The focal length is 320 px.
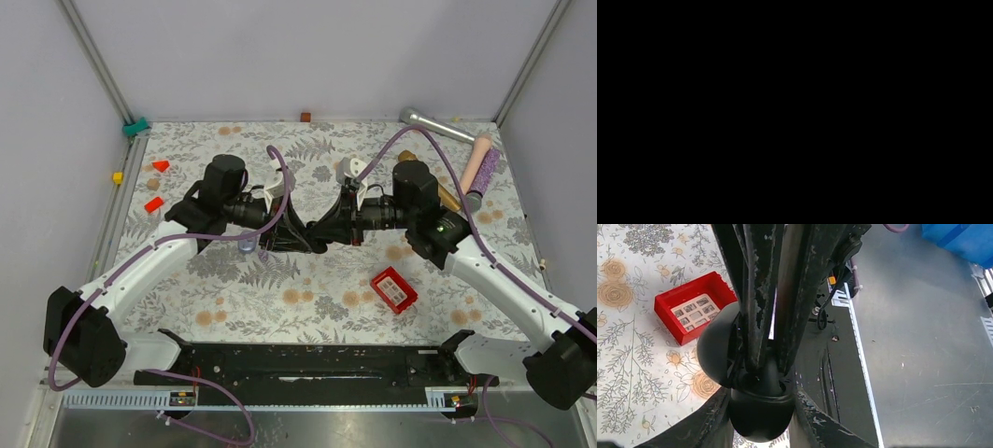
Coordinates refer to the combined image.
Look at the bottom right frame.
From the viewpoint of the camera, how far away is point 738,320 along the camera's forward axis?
111mm

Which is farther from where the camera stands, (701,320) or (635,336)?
(701,320)

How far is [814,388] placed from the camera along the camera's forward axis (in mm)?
455

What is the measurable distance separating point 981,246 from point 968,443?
477 millimetres

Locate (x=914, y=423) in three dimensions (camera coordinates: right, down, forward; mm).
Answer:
(184, 136, 500)

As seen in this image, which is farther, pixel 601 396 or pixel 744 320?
pixel 601 396

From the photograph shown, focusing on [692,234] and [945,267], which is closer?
[692,234]

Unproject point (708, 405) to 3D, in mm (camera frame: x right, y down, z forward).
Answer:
(-31, 25, 110)

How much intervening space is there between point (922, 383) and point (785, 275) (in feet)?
1.65

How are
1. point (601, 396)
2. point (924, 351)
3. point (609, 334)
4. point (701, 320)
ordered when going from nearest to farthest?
point (601, 396) → point (609, 334) → point (701, 320) → point (924, 351)

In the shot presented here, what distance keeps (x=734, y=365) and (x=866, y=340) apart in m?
0.46

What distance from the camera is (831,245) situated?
9.9 cm

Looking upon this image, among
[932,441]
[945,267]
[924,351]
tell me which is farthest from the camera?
[945,267]

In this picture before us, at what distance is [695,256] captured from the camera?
0.48 m

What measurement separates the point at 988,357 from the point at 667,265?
0.63 m

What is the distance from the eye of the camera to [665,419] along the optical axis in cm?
35.0

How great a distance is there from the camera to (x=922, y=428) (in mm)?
501

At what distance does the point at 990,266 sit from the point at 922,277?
247 mm

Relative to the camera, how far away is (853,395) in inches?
18.68

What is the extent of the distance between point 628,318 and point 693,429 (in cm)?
35.9

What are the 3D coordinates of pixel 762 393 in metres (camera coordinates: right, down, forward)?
(-0.011, 0.019, 0.104)

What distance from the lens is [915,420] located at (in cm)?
50.4

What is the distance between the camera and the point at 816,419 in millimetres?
98
